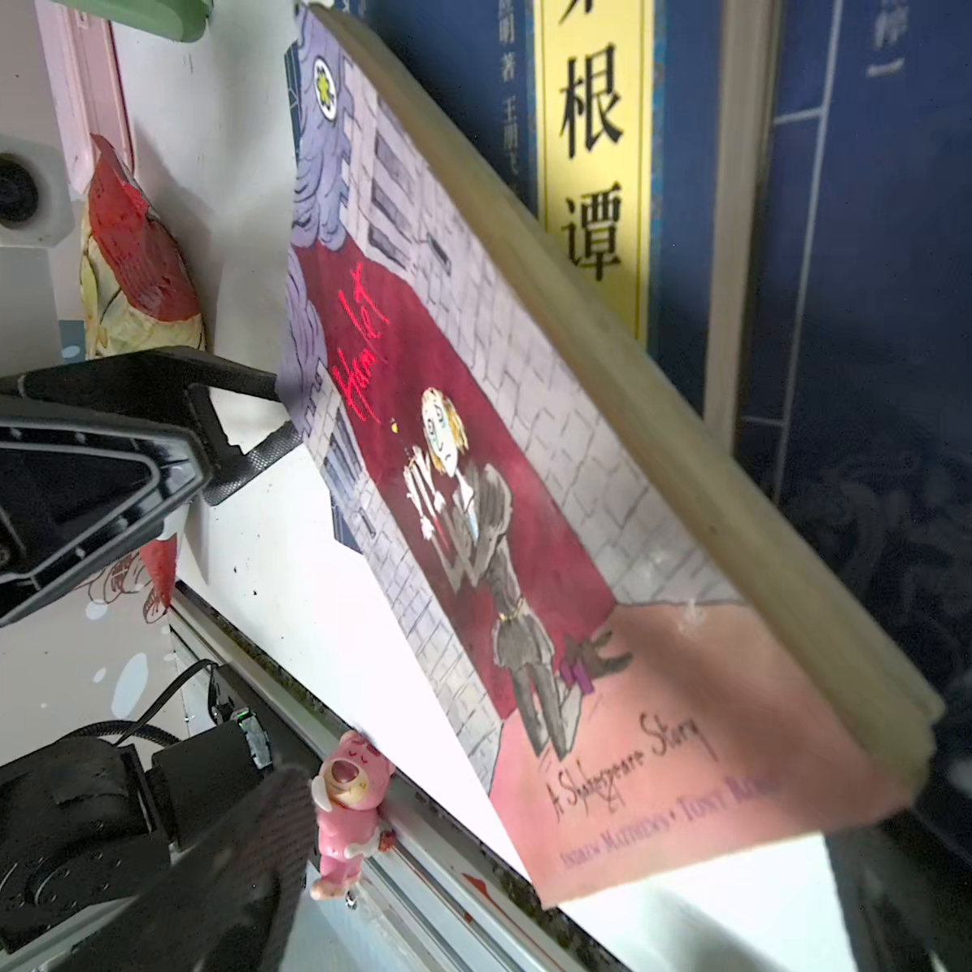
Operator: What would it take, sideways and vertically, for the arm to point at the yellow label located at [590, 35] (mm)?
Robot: 6 to the right; 111 up
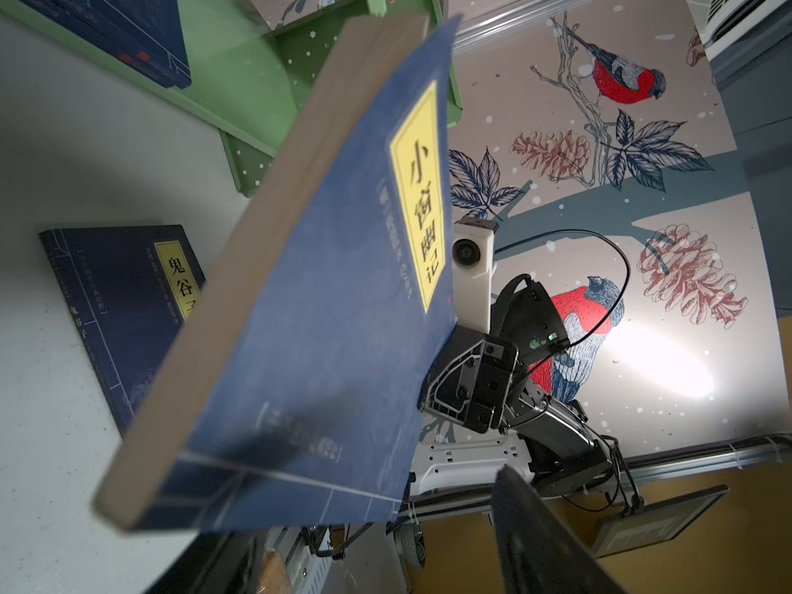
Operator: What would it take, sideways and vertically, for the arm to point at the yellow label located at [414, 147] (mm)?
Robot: 9 to the right; 80 up
